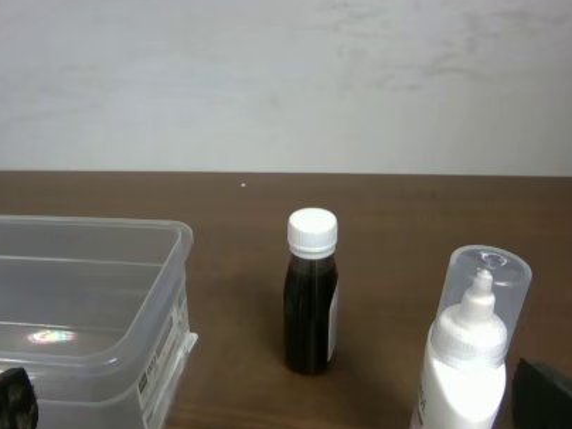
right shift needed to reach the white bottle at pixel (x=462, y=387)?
yes
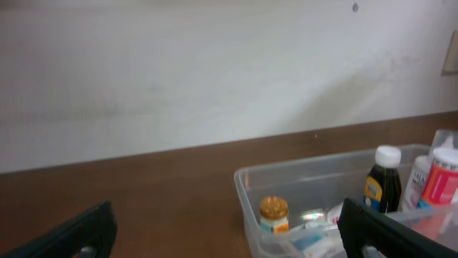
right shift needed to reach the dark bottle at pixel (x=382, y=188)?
yes
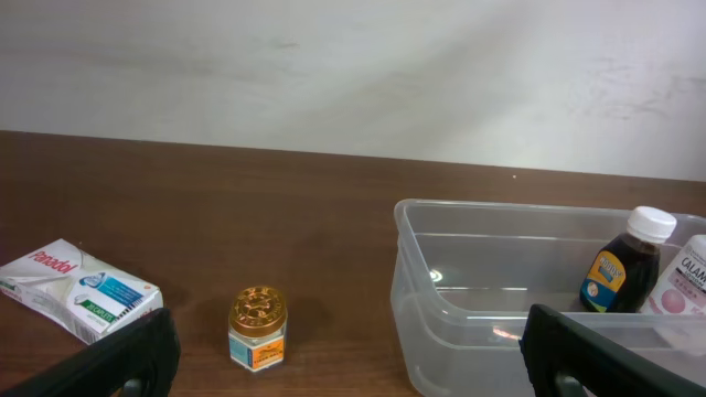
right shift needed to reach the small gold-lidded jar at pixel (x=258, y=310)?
no
